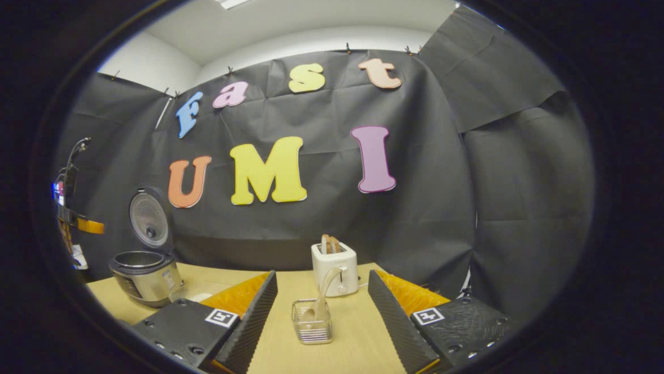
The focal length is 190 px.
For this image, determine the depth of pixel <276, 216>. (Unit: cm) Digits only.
73.6
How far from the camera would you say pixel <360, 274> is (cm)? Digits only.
63.6
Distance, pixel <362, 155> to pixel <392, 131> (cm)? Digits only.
18.6
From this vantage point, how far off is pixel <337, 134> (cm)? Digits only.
78.1
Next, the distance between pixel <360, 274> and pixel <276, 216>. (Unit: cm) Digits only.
42.8
